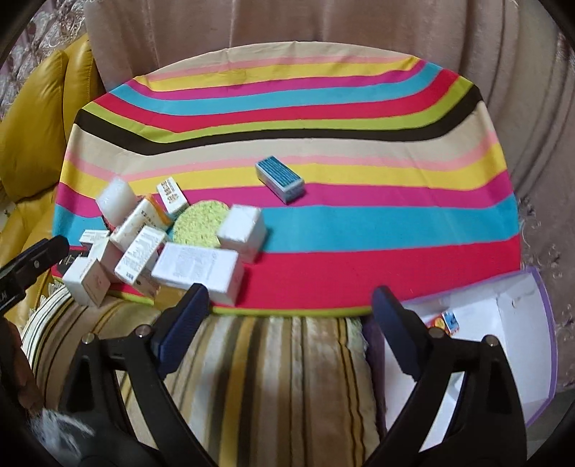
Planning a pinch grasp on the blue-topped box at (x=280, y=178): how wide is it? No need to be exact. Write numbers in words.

thirty-seven millimetres

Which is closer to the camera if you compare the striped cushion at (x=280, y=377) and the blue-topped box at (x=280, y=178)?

the striped cushion

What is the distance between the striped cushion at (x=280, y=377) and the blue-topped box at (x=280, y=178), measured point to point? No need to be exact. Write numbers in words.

two hundred twenty millimetres

